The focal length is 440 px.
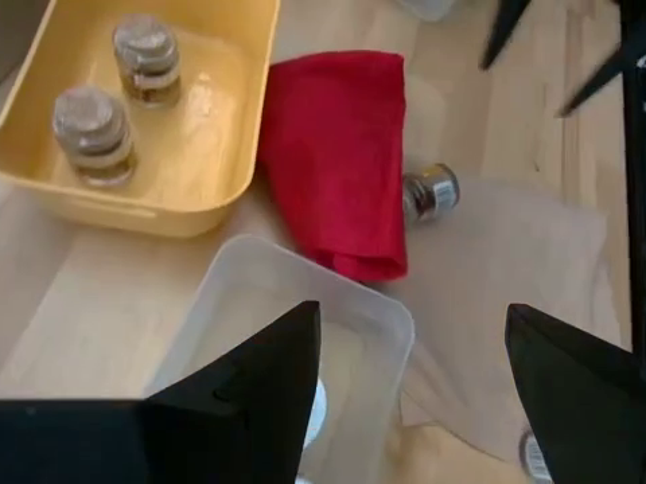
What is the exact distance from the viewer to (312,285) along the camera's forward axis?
29.7 centimetres

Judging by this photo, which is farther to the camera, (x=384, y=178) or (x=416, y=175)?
(x=416, y=175)

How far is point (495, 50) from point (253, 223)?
20.1 cm

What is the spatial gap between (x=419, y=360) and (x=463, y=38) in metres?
0.354

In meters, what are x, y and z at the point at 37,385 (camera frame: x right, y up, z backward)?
(-0.166, -0.084, -0.267)

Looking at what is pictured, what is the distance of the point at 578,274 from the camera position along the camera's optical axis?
38.9 centimetres

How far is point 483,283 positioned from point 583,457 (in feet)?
1.005

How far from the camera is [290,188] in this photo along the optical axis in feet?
1.011

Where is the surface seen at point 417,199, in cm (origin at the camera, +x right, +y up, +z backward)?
(7.5, 3.3, -33.8)

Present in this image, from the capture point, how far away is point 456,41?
463 millimetres

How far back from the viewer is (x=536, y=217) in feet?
1.304

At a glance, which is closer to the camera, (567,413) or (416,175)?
(567,413)

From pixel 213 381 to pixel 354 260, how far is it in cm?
21.6

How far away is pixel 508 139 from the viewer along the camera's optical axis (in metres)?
0.432

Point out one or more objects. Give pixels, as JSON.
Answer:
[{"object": "clear container", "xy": [355, 352]}]

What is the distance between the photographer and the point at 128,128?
0.291 m

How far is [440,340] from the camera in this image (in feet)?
1.096

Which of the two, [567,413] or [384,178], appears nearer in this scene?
[567,413]
